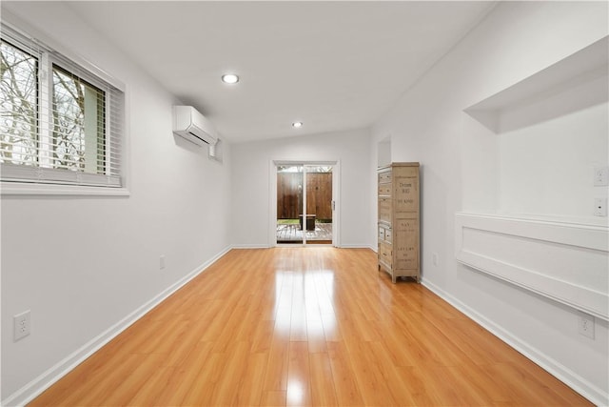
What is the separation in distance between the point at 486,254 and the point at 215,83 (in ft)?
10.1

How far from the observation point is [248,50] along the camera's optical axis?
226 cm

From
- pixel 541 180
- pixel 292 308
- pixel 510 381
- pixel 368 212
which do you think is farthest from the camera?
pixel 368 212

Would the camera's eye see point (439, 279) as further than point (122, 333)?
Yes

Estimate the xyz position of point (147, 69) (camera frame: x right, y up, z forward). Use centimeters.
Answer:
(-149, 128, 245)

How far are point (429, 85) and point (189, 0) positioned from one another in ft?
8.47

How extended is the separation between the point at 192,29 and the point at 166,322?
7.82ft

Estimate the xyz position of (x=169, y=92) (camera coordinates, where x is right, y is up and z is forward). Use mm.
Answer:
(-1554, 1274, 2965)

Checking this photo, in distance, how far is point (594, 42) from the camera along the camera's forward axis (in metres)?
1.34

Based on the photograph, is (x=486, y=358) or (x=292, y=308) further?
(x=292, y=308)

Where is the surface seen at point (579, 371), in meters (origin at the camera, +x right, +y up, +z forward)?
(1.55, -0.94, 1.45)

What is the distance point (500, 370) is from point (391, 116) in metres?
3.68

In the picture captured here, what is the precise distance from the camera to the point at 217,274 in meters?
3.69

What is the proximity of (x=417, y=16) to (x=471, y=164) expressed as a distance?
4.39 feet

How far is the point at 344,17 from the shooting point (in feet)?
6.35

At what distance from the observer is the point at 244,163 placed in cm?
563

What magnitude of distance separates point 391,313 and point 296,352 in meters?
1.06

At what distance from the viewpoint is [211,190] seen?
436cm

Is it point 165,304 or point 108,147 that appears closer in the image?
point 108,147

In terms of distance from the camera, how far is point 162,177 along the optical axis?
274 centimetres

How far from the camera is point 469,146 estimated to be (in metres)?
2.39

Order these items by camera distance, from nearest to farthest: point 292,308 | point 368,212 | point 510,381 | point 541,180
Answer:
point 510,381
point 541,180
point 292,308
point 368,212

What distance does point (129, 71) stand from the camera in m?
2.24
